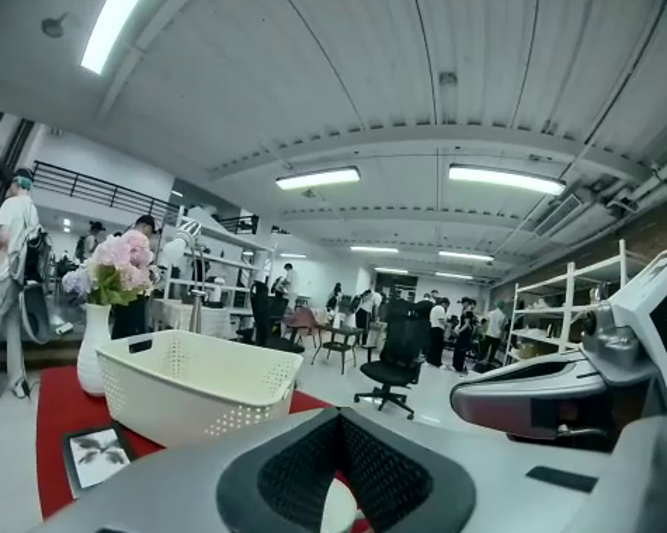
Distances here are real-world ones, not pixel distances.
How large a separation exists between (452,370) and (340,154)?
4.131 metres

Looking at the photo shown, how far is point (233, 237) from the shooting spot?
3221 mm

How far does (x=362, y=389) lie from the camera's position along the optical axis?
7.643 feet

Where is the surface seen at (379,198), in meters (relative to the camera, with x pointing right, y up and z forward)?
(0.751, 1.133, 3.462)

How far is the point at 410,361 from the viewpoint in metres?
1.930

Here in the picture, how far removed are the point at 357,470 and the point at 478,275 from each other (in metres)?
5.548

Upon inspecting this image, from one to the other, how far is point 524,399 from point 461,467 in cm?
8.1

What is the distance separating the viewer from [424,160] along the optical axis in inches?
92.06

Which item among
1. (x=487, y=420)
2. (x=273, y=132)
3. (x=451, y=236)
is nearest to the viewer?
(x=487, y=420)

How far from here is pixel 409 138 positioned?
1923mm

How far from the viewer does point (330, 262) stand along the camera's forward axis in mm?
4890

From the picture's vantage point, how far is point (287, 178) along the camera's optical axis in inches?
105.24

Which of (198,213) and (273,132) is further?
(198,213)

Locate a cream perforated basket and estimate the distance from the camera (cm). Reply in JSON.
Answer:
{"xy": [190, 389], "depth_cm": 21.6}

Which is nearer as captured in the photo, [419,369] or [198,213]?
[419,369]

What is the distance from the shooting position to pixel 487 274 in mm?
4410

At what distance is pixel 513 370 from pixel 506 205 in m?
3.748

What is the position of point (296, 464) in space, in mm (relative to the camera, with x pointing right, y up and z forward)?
(-14, -72, 57)
